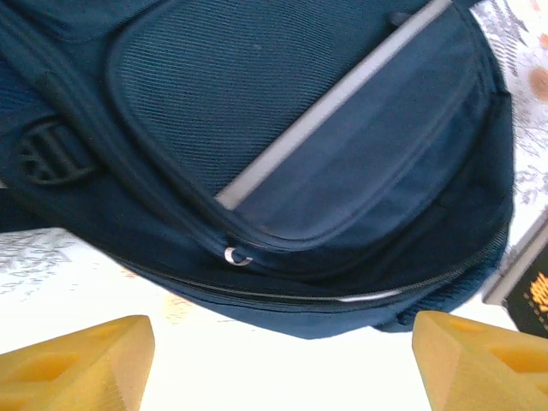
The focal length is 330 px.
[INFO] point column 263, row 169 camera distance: 177 mm
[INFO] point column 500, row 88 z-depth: 257 mm
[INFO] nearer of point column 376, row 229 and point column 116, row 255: point column 116, row 255
